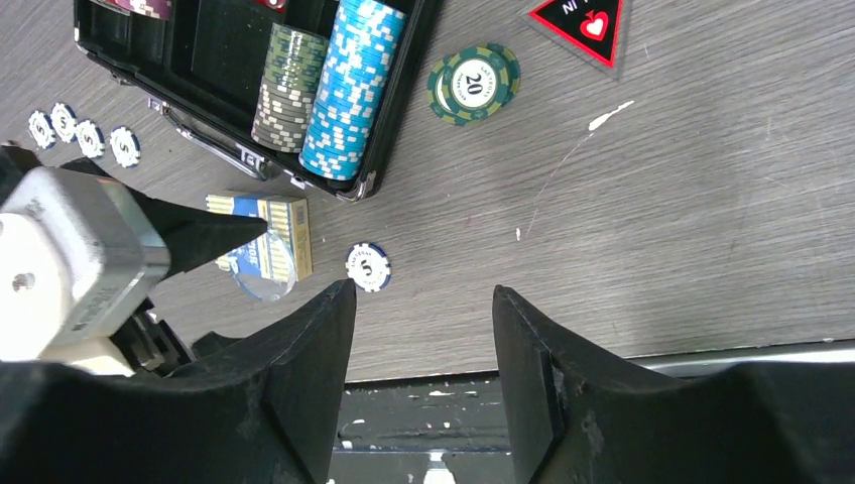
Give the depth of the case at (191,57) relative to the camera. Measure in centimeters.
34.8
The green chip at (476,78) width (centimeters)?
4.0
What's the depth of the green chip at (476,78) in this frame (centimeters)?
24.9
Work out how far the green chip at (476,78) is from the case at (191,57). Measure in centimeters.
24.7
